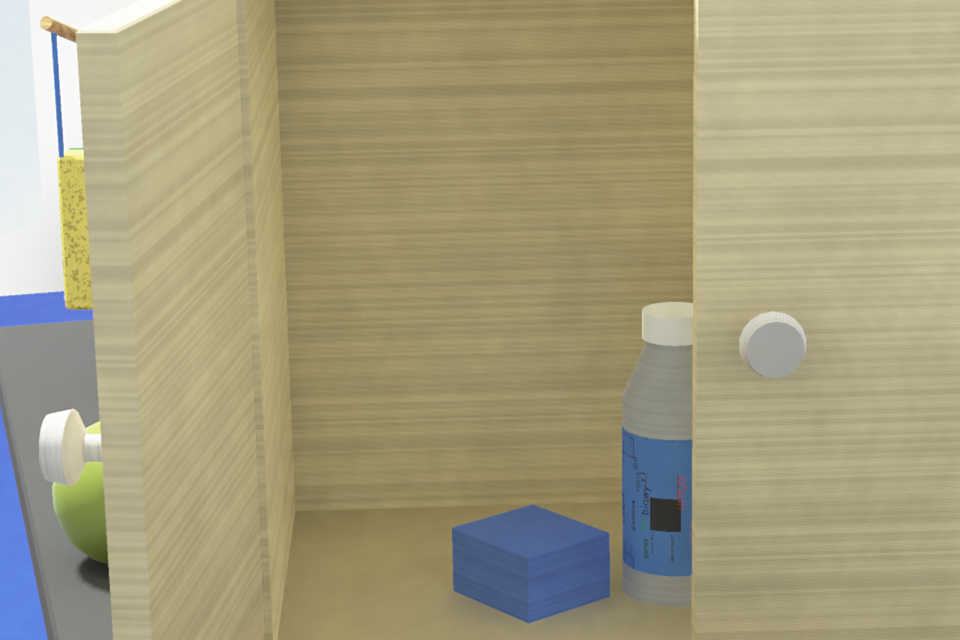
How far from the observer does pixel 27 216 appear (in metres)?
6.42

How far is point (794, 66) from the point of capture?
0.95m

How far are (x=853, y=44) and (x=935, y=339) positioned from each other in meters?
0.13

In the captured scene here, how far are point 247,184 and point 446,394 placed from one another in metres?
0.27

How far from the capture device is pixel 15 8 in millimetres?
6289

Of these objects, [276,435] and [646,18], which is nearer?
[276,435]

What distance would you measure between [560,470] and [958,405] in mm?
284

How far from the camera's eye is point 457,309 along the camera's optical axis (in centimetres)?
119.8

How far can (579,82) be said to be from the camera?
1171 mm

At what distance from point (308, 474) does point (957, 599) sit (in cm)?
36.2

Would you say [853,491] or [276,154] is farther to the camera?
[276,154]

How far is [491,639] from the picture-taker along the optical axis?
3.437ft

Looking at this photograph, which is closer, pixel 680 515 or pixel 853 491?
pixel 853 491

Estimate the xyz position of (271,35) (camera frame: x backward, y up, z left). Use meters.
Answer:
(-1.125, 0.137, 0.100)

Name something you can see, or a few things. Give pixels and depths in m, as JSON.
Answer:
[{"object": "block", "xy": [531, 563], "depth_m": 1.059}]

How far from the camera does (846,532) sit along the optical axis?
1.00m

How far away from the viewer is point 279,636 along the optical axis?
3.463 feet

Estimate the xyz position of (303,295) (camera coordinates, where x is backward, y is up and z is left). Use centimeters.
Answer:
(-119.4, 1.3, 9.0)
